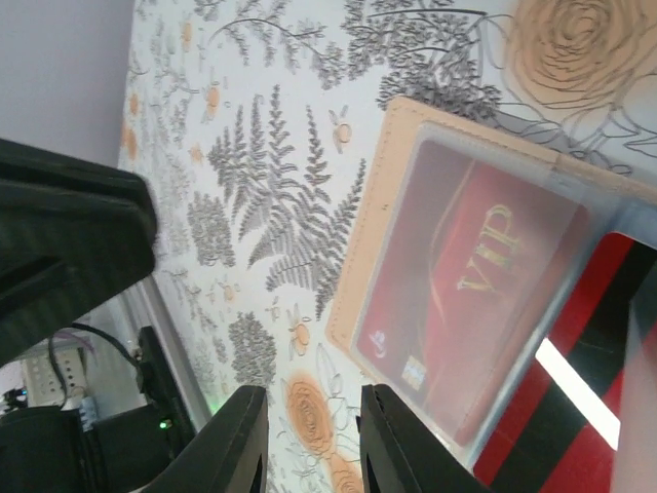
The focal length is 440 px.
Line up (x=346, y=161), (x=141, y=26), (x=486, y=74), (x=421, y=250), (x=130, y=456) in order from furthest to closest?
(x=141, y=26)
(x=130, y=456)
(x=346, y=161)
(x=421, y=250)
(x=486, y=74)

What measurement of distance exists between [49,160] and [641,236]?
0.122m

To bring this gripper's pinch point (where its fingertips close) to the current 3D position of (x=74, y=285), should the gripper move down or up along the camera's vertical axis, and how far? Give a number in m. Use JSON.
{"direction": "up", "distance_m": 0.027}

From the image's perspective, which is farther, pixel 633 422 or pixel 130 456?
pixel 130 456

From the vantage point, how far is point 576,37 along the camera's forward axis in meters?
0.111

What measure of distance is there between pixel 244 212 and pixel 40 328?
6.80 inches

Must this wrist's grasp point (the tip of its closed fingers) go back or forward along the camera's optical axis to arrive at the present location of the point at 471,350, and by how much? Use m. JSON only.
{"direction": "forward", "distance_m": 0.042}

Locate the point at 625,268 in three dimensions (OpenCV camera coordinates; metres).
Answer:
(0.066, 0.005, 0.100)

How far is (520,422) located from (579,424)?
0.016 m

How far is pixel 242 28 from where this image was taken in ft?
0.762

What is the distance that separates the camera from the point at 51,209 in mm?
74

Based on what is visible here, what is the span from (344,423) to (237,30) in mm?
209

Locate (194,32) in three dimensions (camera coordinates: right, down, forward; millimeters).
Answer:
(-86, -137, 278)

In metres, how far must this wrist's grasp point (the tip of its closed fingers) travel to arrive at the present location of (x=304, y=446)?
0.154

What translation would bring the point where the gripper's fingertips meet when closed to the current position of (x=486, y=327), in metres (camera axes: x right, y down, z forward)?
(0.049, -0.011, 0.037)

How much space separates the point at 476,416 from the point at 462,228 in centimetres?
5.8

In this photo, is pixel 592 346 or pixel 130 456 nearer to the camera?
pixel 592 346

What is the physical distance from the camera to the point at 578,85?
0.366 ft

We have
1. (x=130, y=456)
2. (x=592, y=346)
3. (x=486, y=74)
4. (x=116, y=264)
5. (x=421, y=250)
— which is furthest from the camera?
(x=130, y=456)

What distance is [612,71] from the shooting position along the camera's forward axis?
10.6cm

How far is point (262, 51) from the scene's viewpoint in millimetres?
221

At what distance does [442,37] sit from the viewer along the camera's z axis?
140 mm

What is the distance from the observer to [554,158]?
117 millimetres

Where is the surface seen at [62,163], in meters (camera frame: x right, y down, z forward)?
(-0.051, -0.016, 0.081)

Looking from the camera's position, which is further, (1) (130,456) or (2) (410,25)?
(1) (130,456)

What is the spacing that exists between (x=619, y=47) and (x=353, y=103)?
9.1cm

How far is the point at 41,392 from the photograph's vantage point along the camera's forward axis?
1.856 ft
